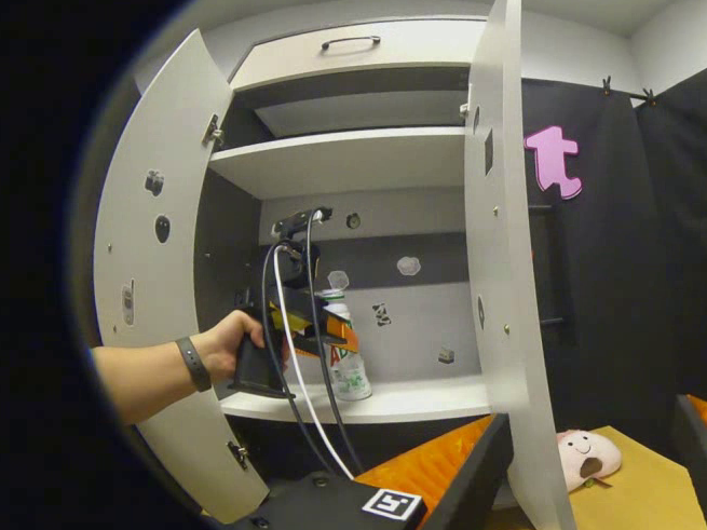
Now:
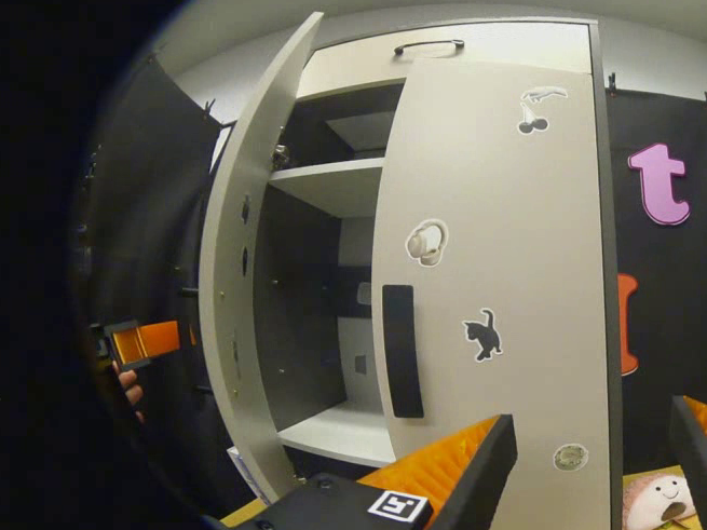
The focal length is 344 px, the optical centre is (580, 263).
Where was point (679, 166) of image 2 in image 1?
[572, 146]
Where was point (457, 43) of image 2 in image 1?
[374, 39]
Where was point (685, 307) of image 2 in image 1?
[580, 275]
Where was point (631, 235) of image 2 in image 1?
hidden
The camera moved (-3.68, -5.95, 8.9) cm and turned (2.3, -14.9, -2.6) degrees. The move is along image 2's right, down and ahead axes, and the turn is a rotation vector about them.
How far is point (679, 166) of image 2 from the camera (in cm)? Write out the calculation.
Match in image 1: (572, 146)
Lens distortion: too large to triangulate
Estimated depth ≈ 118.9 cm
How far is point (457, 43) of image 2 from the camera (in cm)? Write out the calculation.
Match in image 1: (374, 39)
Lens distortion: too large to triangulate
Estimated depth ≈ 44.0 cm
